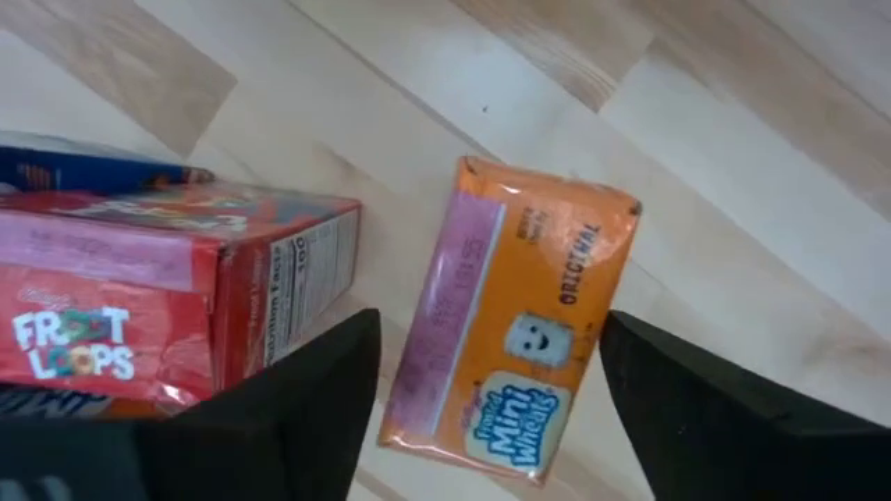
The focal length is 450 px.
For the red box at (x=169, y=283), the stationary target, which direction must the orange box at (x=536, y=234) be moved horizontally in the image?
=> left
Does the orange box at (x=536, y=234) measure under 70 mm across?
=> yes
